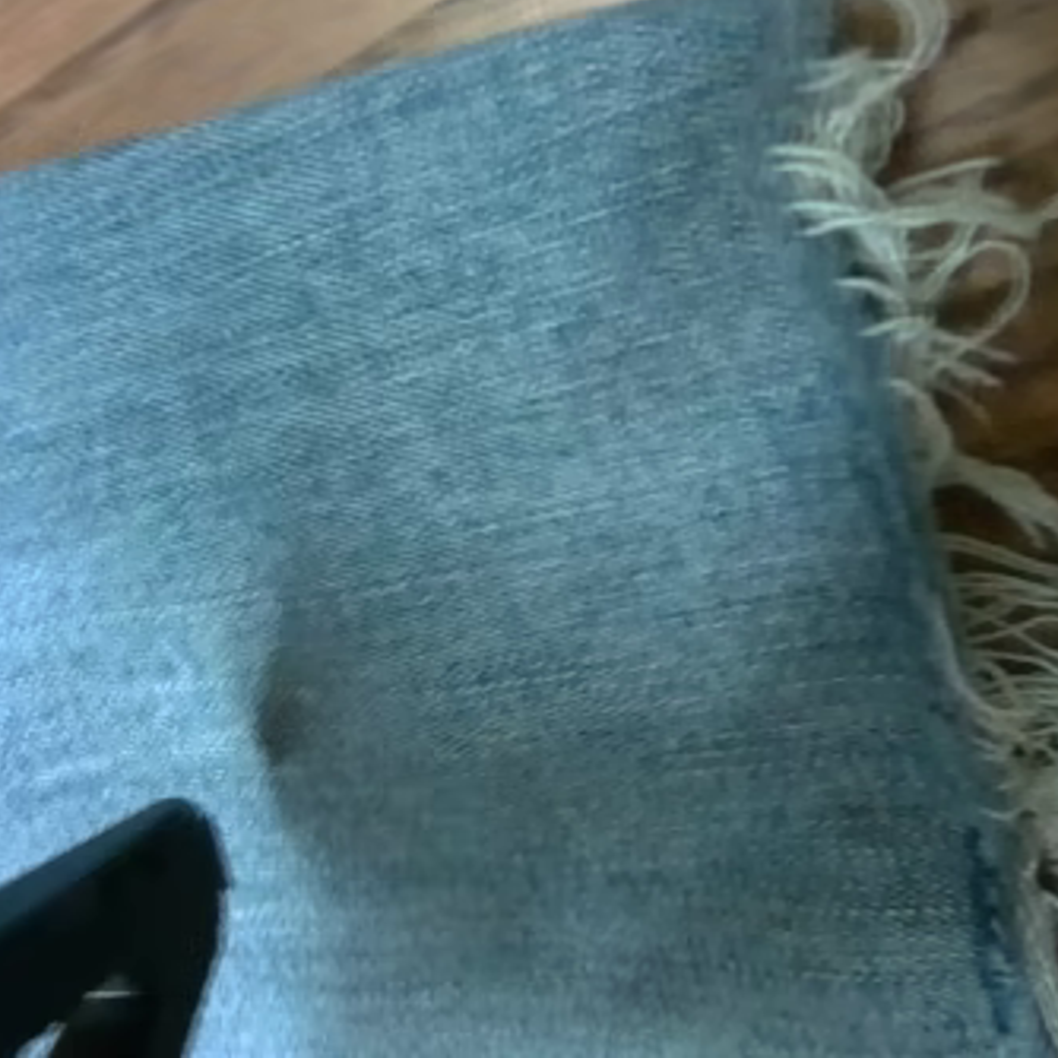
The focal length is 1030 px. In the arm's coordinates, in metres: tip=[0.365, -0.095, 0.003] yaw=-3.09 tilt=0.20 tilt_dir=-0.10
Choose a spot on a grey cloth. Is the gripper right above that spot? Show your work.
Grey cloth: pixel (289, 460)
Spot straight below the gripper: (682, 838)
Offset right in the picture ≈ -0.038 m
Offset up in the picture ≈ 0.034 m
Picture right, in the arm's axes = (cos(yaw), sin(yaw)) = (cos(-3.09), sin(-3.09)) = (-0.999, -0.052)
Picture up, in the arm's axes = (-sin(yaw), cos(yaw)) = (0.052, -0.999)
Move = offset right × picture right + offset up × picture up = -0.038 × (-0.999, -0.052) + 0.034 × (0.052, -0.999) = (0.040, -0.032) m
Goal = tip + move = (0.365, -0.095) + (0.040, -0.032) = (0.405, -0.127) m
Distance to move = √(0.040² + (-0.032)²) = 0.051 m
Lined up (within 0.02 m)? 0.051 ≥ 0.02, so no
